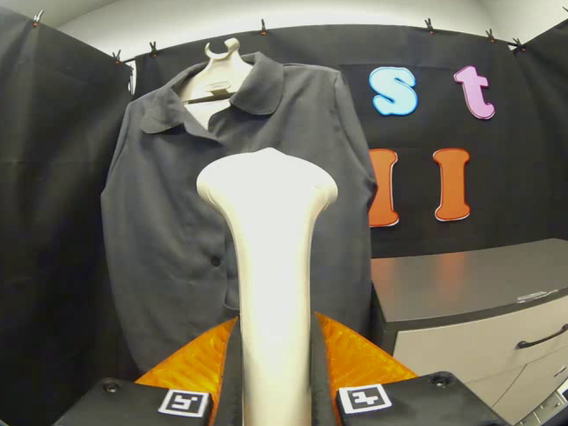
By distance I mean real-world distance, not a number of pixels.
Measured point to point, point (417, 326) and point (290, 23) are 153.0 centimeters apart.
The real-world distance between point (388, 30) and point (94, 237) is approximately 162.1 centimeters.
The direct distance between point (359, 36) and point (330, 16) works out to 27.9 centimeters.
